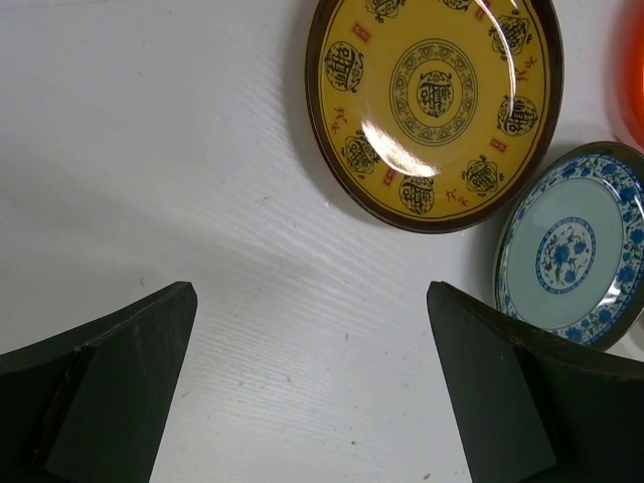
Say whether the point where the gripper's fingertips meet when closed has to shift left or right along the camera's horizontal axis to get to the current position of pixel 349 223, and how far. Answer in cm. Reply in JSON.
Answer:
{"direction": "right", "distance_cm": 1.9}

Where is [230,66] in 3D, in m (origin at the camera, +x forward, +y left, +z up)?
(0.179, 0.043, 0.082)

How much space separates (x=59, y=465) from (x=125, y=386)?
24 millimetres

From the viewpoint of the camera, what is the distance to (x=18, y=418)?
65mm

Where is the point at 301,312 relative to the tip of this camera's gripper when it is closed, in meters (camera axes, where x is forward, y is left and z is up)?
(0.067, 0.007, -0.019)

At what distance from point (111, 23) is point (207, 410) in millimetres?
188

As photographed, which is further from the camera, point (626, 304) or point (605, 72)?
point (626, 304)

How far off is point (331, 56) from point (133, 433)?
0.172 meters

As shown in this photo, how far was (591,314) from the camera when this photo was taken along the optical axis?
0.288m

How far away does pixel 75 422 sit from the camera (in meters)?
0.080

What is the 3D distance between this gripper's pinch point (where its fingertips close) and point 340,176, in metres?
0.067

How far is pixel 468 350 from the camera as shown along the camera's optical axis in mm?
110

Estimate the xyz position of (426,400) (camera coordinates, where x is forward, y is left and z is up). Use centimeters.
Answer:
(25.8, -6.7, -10.1)

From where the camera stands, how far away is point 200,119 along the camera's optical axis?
0.179 meters

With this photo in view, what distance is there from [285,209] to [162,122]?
0.227 feet

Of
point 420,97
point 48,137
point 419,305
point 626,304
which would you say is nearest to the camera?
point 48,137

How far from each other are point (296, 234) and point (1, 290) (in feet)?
0.436

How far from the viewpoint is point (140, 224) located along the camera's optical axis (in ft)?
0.593

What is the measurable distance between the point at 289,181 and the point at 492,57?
0.134 m

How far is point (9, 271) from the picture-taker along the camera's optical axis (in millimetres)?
168

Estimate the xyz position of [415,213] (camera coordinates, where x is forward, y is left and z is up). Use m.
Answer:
(0.214, -0.049, 0.018)

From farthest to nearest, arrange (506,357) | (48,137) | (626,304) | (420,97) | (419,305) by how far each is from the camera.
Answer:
1. (626,304)
2. (419,305)
3. (420,97)
4. (48,137)
5. (506,357)

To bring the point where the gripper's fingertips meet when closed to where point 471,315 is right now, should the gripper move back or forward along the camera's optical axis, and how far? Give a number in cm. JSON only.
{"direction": "back", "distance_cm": 4.1}

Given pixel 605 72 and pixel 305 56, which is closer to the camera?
pixel 305 56

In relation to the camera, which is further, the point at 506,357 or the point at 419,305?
the point at 419,305

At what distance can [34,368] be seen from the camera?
0.230ft

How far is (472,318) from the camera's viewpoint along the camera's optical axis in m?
0.107
